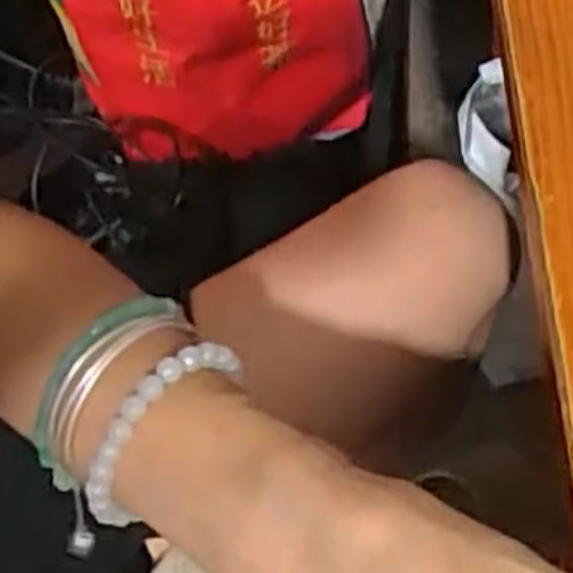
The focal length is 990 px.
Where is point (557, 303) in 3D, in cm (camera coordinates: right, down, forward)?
(9.9, 0.6, 36.3)

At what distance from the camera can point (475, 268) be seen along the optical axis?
0.472 metres

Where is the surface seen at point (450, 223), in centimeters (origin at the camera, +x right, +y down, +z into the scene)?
(7.7, -3.0, 46.5)

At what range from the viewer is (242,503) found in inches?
10.92

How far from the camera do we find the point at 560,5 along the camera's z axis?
1.433 ft

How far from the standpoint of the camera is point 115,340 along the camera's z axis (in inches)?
12.91

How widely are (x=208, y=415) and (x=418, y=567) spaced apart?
78 millimetres

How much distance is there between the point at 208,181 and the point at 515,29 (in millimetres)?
329

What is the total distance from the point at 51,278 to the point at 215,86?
40.2cm

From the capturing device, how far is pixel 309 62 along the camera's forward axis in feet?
2.402

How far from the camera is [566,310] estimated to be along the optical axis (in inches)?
14.27

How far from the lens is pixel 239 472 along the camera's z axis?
0.921 feet

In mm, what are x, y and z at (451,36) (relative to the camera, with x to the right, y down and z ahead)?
(197, -297, 1148)

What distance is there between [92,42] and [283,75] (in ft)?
0.466

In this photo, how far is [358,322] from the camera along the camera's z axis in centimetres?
46.4

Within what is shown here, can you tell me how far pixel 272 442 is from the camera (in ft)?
0.916
